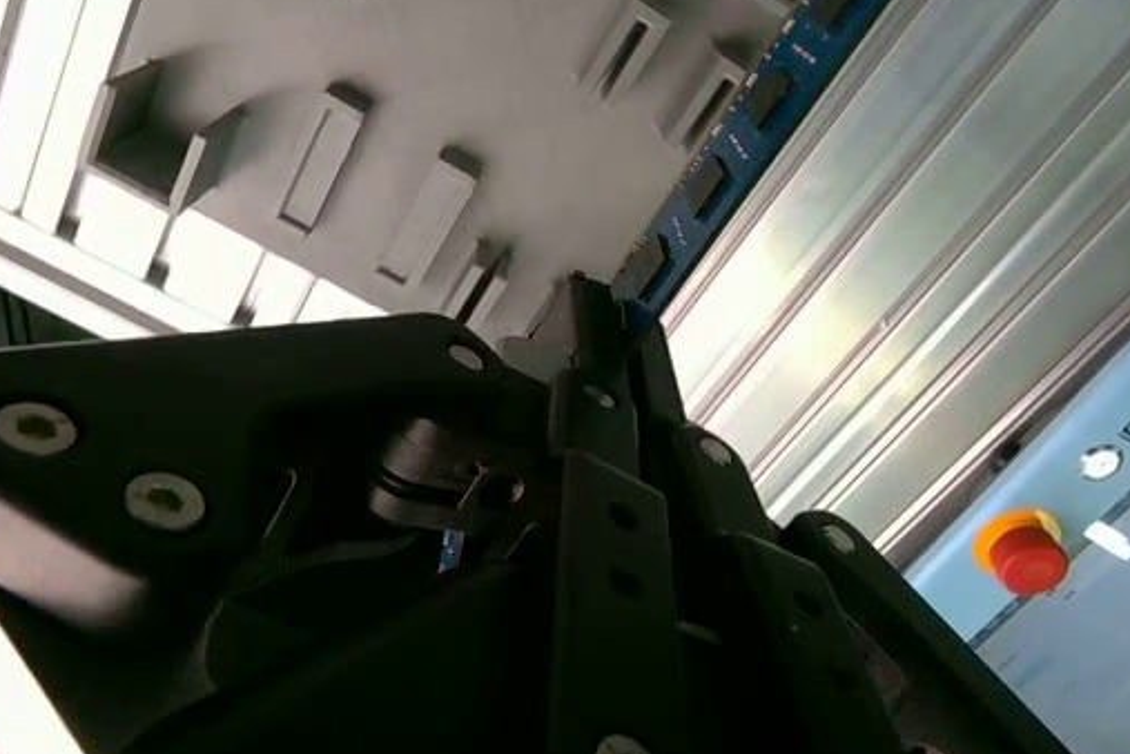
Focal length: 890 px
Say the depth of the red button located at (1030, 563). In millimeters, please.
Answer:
369 mm
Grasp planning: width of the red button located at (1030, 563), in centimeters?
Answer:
2.9 cm
